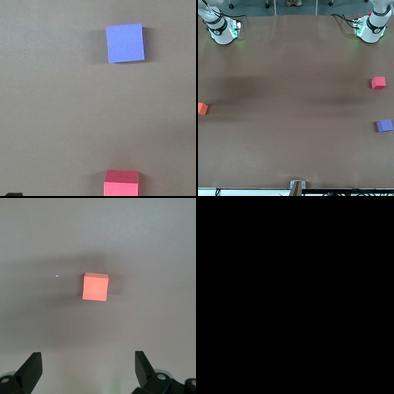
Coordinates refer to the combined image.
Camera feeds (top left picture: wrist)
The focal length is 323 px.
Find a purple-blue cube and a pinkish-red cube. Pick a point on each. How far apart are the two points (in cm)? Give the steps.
Purple-blue cube: at (124, 43), depth ≈ 53.7 cm
Pinkish-red cube: at (120, 192), depth ≈ 56.8 cm
Difference across the image ≈ 25.8 cm
Depth difference = 56.8 - 53.7 = 3.1 cm
Total distance = sqrt(difference across the image^2 + depth difference^2) = sqrt(25.8^2 + 3.1^2) = 26.0 cm
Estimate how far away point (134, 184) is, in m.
0.568
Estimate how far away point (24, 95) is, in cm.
60.5
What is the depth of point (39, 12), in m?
0.586
